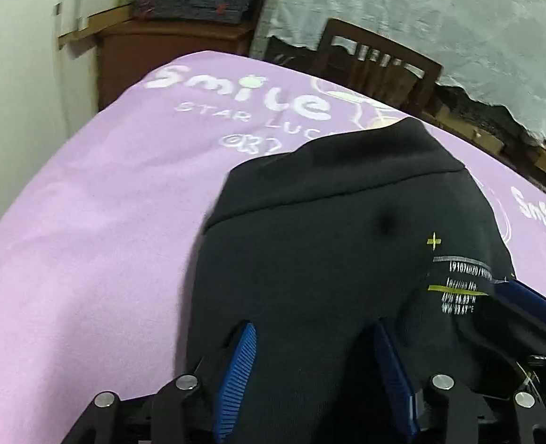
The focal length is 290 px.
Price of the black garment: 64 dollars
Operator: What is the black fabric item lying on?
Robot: It is lying on a light purple cloth with writing printed on it.
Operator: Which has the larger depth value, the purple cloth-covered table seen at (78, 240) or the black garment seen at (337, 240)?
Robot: That's the purple cloth-covered table.
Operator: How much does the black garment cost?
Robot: 64 dollars
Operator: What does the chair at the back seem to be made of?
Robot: It seems to be made of dark wood.
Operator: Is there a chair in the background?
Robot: Yes, there is.
